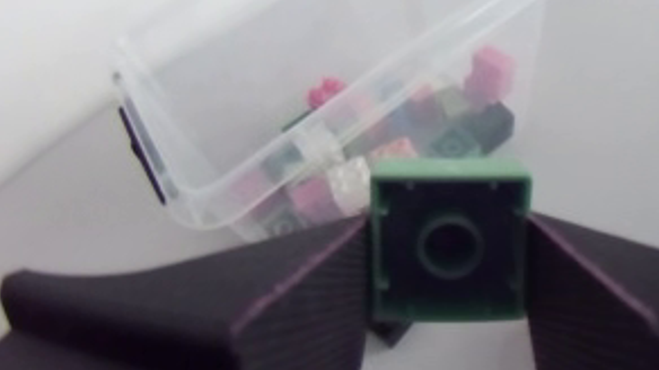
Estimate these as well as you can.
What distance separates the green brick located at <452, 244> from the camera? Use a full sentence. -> The distance between the lens and the green brick located at <452, 244> is 9.9 centimeters.
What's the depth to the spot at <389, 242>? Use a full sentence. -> The range from the camera to the spot at <389, 242> is 10.2 centimeters.
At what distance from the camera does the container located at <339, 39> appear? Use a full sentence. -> Seen from the camera, the container located at <339, 39> lies at a depth of 43.0 centimeters.
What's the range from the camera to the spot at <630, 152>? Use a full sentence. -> The photo places the spot at <630, 152> at a depth of 36.4 centimeters.
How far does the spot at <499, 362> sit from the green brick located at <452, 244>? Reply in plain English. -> Straight-line distance, the green brick located at <452, 244> to the spot at <499, 362>: 25.4 centimeters.
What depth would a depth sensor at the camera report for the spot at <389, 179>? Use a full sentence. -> The distance between the lens and the spot at <389, 179> is 9.9 centimeters.
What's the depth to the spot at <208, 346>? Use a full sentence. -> Along the camera's viewing axis, the spot at <208, 346> is 4.6 centimeters out.
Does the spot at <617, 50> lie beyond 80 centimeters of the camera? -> Nope.
